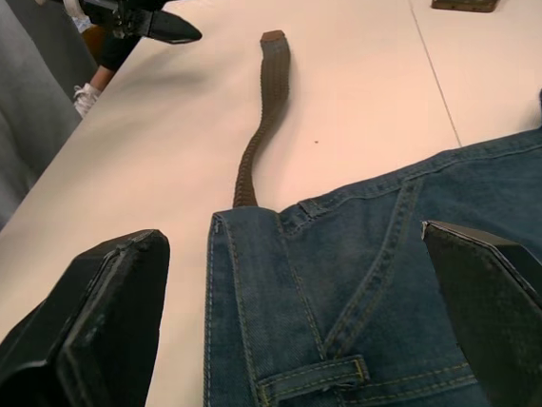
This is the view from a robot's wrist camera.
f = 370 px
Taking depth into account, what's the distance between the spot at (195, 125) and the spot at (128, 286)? Roughly 32.1 cm
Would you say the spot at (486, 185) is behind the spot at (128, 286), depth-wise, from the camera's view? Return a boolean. True
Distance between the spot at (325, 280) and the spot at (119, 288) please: Roughly 16.4 cm
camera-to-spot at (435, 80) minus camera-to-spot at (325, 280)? Roughly 13.7 cm
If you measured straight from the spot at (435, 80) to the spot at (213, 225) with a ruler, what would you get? Roughly 26.0 cm
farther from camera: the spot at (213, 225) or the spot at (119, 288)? The spot at (213, 225)
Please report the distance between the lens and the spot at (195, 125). Roughly 37.4 cm
